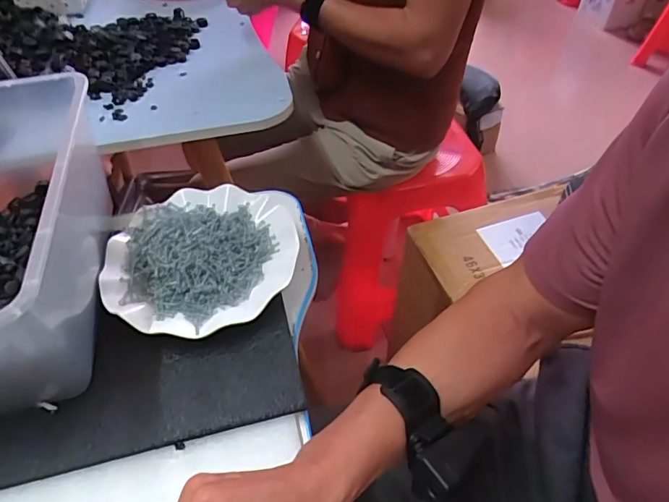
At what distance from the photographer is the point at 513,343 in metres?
0.383

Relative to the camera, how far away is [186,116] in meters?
0.568

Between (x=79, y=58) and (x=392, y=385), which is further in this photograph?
(x=79, y=58)

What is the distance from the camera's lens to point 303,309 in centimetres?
46.3

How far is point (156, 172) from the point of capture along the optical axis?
162.9 centimetres

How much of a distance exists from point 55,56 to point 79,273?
0.412 m

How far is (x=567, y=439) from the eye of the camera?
432 millimetres

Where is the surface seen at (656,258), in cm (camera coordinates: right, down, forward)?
(19.8, 0.5, 28.9)

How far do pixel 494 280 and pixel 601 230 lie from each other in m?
0.116

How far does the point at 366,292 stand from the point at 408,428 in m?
0.740

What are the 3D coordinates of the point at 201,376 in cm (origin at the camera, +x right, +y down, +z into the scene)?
(-11.1, 10.5, 39.2)

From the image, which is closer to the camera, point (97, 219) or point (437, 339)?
point (437, 339)

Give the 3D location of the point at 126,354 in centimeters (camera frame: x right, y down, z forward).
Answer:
(-17.6, 8.7, 39.9)

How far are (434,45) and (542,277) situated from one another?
1.151 feet

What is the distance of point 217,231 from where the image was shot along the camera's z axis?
0.458 metres

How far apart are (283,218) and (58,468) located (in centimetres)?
28.5

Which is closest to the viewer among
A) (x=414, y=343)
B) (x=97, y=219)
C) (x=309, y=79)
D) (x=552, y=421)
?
(x=414, y=343)

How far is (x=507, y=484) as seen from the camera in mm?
474

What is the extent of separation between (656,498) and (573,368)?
0.522 ft

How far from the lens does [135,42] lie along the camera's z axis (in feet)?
2.205

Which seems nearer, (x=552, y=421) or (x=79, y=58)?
(x=552, y=421)

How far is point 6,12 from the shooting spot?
70.2cm

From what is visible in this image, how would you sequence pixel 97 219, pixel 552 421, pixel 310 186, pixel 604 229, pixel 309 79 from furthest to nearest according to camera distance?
pixel 309 79
pixel 310 186
pixel 97 219
pixel 552 421
pixel 604 229
